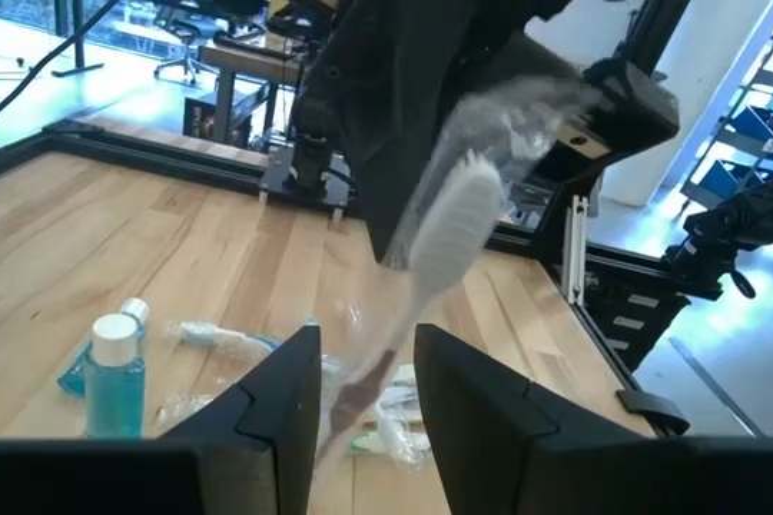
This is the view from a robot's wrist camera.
For alignment with the white cap seen at (115, 338), the direction of travel is left.
To be level with the white cap seen at (115, 338), the gripper must still advance 12.1 cm.
